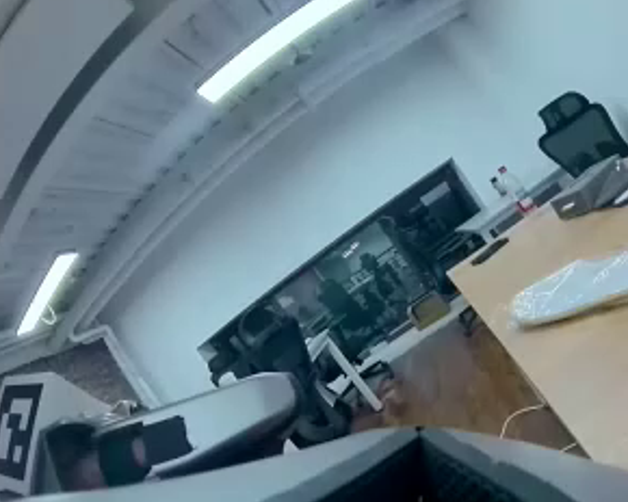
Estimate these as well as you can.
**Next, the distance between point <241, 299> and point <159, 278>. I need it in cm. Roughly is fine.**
Approximately 109 cm

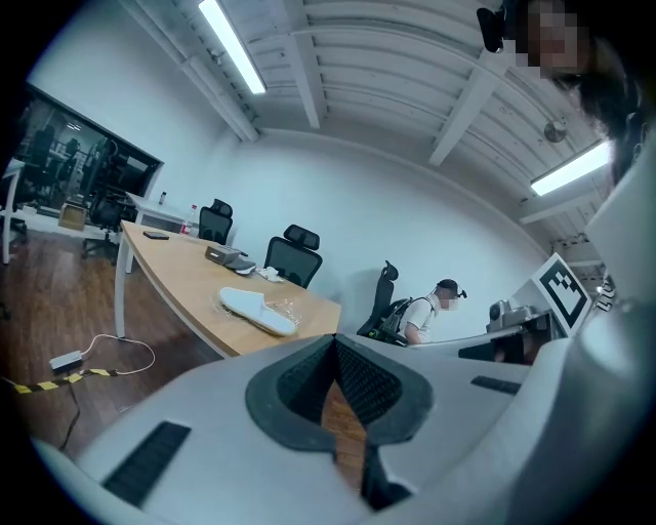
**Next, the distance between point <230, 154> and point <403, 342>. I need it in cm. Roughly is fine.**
Approximately 361 cm

